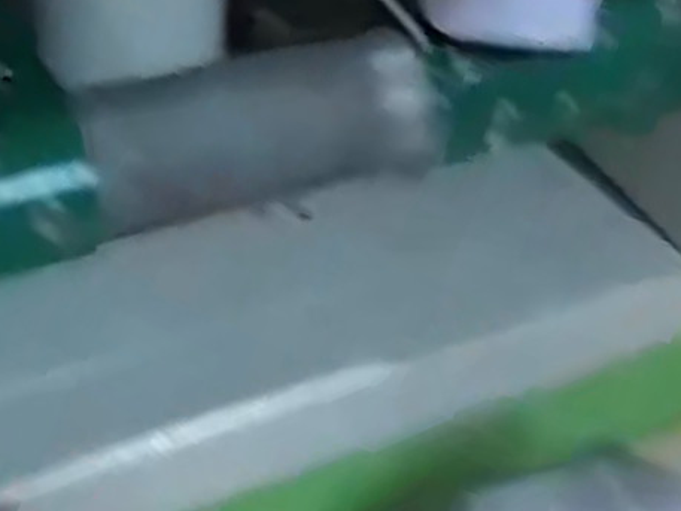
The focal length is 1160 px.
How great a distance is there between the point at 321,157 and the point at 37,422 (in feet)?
0.551

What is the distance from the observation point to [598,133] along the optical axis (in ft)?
1.802

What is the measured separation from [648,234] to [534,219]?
57mm

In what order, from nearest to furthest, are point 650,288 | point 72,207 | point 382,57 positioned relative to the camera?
point 72,207, point 382,57, point 650,288

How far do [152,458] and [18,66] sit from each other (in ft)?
0.518

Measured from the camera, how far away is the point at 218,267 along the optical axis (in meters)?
0.525

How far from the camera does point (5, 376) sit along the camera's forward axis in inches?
19.14

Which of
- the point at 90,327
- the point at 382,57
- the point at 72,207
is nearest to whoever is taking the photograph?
the point at 72,207

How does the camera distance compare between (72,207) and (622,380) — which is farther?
(622,380)

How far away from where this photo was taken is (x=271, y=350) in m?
0.530

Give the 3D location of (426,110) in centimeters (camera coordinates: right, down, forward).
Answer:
(3.4, -5.7, 47.1)

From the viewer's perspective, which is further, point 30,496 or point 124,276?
point 124,276

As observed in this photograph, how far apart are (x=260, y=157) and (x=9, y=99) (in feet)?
0.310

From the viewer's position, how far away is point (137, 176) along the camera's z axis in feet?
1.371

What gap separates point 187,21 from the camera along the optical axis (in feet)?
1.719

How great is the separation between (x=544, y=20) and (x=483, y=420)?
0.659ft

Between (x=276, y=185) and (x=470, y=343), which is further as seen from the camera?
(x=470, y=343)

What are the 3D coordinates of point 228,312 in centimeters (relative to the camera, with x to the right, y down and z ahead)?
(-5.1, 2.6, 52.7)

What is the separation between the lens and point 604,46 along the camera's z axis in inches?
21.08

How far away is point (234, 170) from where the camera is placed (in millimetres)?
437

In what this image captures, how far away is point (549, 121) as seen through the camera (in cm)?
51.2

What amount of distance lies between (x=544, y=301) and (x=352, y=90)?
15.4cm

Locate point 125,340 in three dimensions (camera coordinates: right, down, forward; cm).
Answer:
(-9.5, 3.8, 51.1)
